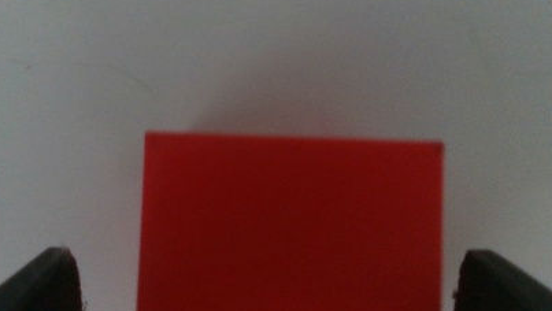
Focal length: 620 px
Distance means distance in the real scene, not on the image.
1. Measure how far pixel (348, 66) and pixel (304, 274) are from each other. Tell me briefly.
About 6.7 centimeters, straight-line.
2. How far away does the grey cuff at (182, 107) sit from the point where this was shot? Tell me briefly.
This photo doesn't show any grey cuff.
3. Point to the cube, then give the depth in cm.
(292, 251), 10.8 centimeters
